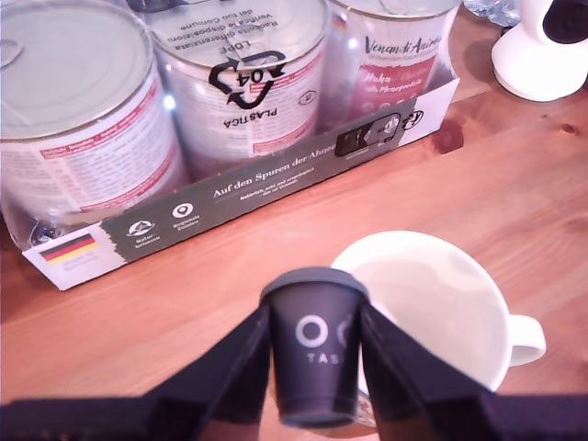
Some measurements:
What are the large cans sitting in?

A shallow cardboard tray

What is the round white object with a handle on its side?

A cup

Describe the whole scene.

A gripper holds a small dark capsule over a wooden table, close to a white cup. Behind it, several large cans wrapped in clear plastic stand in a cardboard tray. Part of a white object with a dark round front is visible in the top right corner.

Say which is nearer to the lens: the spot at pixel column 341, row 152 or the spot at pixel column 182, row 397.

Depth-wise, of the spot at pixel column 341, row 152 and the spot at pixel column 182, row 397, the nearer is the spot at pixel column 182, row 397.

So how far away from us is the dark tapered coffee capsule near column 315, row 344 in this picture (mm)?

The picture puts the dark tapered coffee capsule near column 315, row 344 at a depth of 113 millimetres.

